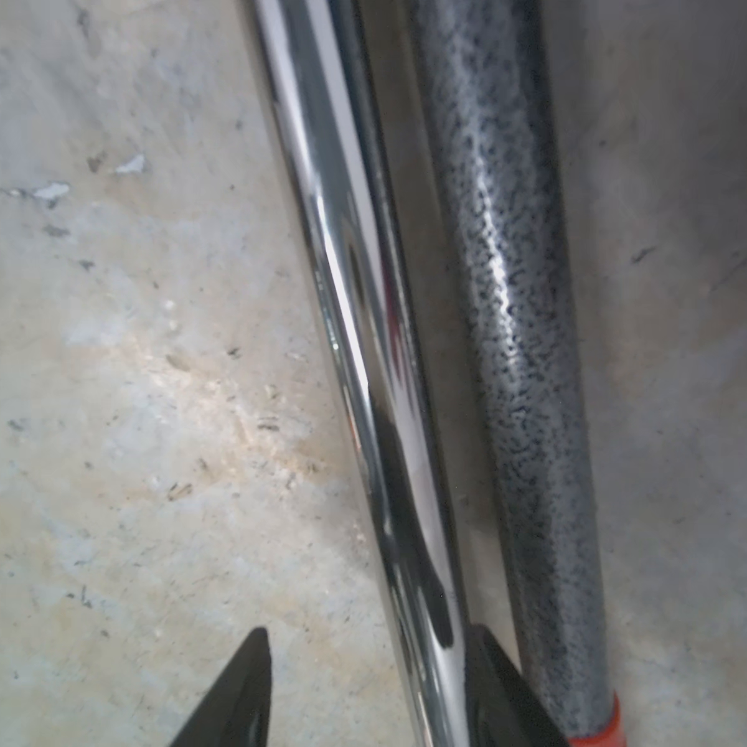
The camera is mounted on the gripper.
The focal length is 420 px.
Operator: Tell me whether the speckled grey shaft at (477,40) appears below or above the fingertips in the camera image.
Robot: above
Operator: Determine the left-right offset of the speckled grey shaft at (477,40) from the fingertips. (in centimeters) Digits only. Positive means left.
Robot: -1.6
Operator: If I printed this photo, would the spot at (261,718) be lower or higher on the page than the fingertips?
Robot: lower
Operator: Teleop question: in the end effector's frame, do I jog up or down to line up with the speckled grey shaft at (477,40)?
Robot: up
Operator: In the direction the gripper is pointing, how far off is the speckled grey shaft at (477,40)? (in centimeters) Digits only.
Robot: 1.9
